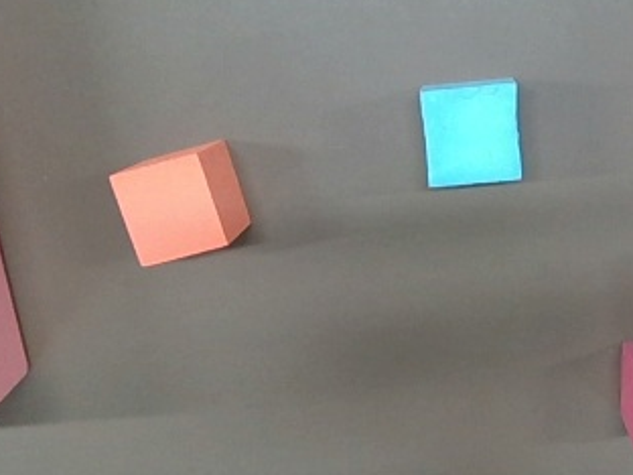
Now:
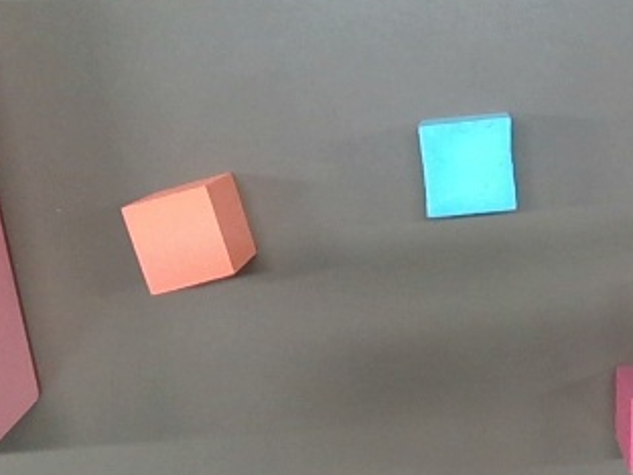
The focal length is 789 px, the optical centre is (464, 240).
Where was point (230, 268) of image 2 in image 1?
[223, 240]
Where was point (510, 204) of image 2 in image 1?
[515, 173]
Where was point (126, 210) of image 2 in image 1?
[115, 178]
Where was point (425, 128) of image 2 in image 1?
[426, 94]
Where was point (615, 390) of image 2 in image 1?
[621, 366]
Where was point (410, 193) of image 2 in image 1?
[411, 162]
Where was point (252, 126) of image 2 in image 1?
[246, 91]
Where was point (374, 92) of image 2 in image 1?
[373, 55]
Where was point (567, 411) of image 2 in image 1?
[571, 387]
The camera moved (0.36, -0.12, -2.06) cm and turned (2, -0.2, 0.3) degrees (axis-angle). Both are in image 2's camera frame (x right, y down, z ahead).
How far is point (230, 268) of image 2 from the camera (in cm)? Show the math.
Same point in image 1: (223, 240)
Lens distortion: small
Corrected for the turn = (223, 240) rotated by (-2, 0.2, -0.3) degrees = (226, 269)
Parallax in x = 226 - 230 = -4 px, too small to triangulate
Depth ≈ 52.2 cm
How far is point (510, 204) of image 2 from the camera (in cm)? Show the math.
Same point in image 1: (515, 173)
Lens distortion: small
Corrected for the turn = (515, 173) rotated by (-2, 0.2, -0.3) degrees = (517, 200)
Parallax in x = 517 - 510 = 7 px, too small to triangulate
Depth ≈ 51.0 cm
